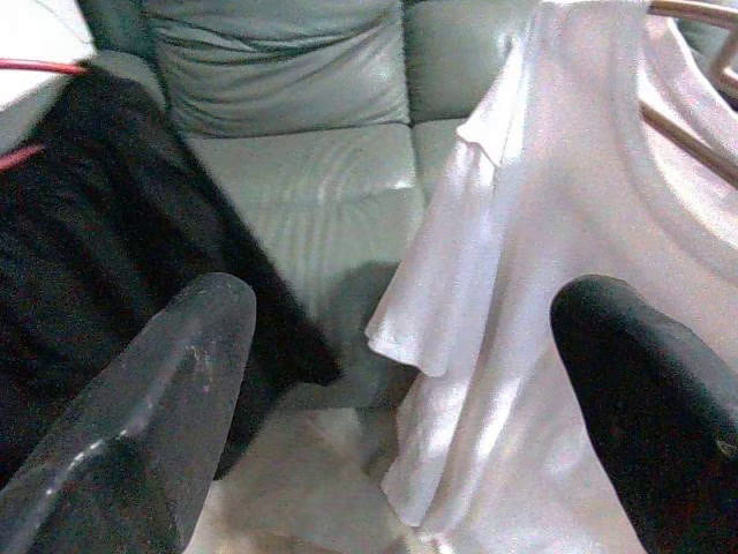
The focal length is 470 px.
Input: Tell me the distance from the camera to the surface at (533, 36). Round it. Use a full sentence.
Output: Along the camera's viewing axis, the surface at (533, 36) is 38 cm out.
Input: Tell me the distance from the camera to the surface at (641, 420). Round it. Use a full sentence.
Output: Along the camera's viewing axis, the surface at (641, 420) is 7 cm out.
Input: Tell me the distance from the camera to the surface at (354, 536). Round it. Use a full sentence.
Output: Along the camera's viewing axis, the surface at (354, 536) is 78 cm out.
